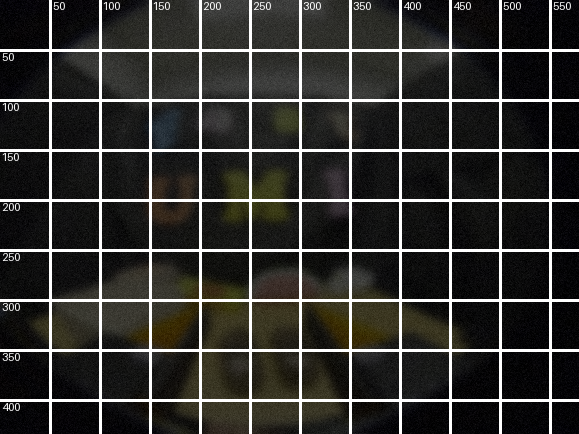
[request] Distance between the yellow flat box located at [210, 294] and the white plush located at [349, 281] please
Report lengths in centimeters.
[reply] 52.7 cm
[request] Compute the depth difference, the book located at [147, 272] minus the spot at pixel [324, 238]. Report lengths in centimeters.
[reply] -46.6 cm
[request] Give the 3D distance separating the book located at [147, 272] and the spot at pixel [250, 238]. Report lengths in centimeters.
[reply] 55.8 cm
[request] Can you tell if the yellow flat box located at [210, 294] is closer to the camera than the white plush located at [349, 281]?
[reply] yes
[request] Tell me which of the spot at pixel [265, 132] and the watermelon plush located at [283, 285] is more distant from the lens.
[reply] the spot at pixel [265, 132]
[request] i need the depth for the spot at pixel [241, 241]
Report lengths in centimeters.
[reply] 98.8 cm
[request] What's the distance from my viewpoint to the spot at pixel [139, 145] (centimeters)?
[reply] 95.2 cm
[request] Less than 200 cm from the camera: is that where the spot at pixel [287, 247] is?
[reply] yes
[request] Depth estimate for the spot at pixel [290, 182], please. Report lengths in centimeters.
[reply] 107.0 cm
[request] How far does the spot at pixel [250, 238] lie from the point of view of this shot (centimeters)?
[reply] 99.9 cm
